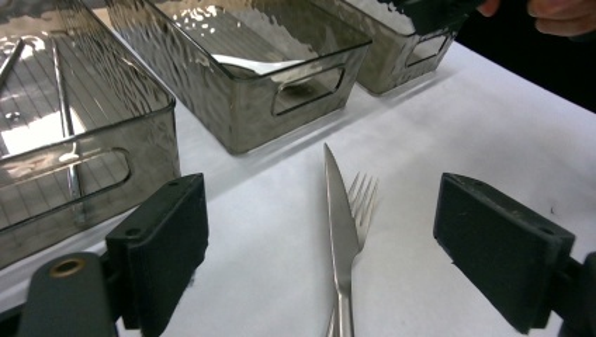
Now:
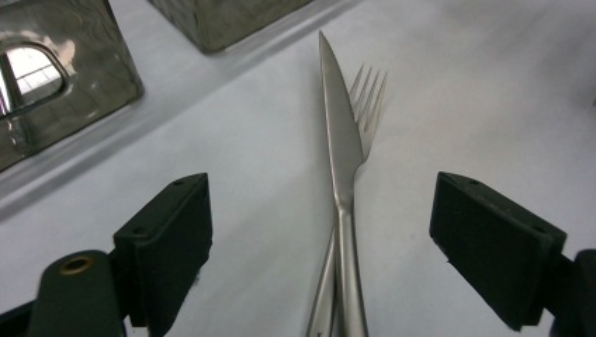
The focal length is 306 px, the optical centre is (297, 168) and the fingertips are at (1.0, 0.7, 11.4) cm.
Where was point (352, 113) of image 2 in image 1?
[349, 209]
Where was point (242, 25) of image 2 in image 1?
[263, 134]
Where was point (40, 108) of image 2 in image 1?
[101, 195]
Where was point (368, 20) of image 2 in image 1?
[363, 134]
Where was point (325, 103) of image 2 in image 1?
[328, 200]
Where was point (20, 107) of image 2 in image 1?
[86, 194]
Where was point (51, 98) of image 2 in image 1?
[114, 187]
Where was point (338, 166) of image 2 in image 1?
[338, 254]
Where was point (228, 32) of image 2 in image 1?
[252, 139]
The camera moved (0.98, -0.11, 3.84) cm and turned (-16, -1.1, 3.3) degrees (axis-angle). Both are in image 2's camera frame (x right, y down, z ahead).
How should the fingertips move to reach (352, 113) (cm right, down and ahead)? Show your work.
In image 1: (349, 209)
Lens distortion: small
With the camera's turn undone = (349, 209) rotated by (16, 1.1, -3.3) degrees = (355, 120)
Disparity in y = 120 - 113 = 7 px, too small to triangulate
Estimated depth ≈ 18.8 cm
Right of the camera = (x - centre x) × depth / focal length = (352 - 297) × 18.8 / 306 = 3.4 cm
Down from the camera = (y - centre y) × depth / focal length = (113 - 168) × 18.8 / 306 = -3.4 cm
From the fingertips = (right, down, depth) - fingertips = (3.4, -3.4, 18.8) - (1.0, 0.7, 11.4) = (2.4, -4.1, 7.4) cm
Between the fingers? no
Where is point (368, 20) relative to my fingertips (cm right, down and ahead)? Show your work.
In image 1: (363, 134)
Lens distortion: small
With the camera's turn undone = (363, 134) rotated by (16, 1.1, -3.3) degrees = (370, 38)
Disparity in y = 38 - 20 = 18 px
Pixels from centre = 38 - 168 = -130 px
Depth = (focal length × move down - pixels from centre × move ahead) / disparity = (306 × (-0.11) - (-130) × 3.84) / 18 = (-33.66 - (-499.2)) / 18 = 465.54 / 18 = 25.9 cm
Right of the camera = (x - centre x) × depth / focal length = (368 - 297) × 25.9 / 306 = 6.0 cm
Down from the camera = (y - centre y) × depth / focal length = (20 - 168) × 25.9 / 306 = -12.5 cm
From the fingertips = (right, down, depth) - fingertips = (6.0, -12.5, 25.9) - (1.0, 0.7, 11.4) = (5.0, -13.2, 14.5) cm
Between the fingers? no
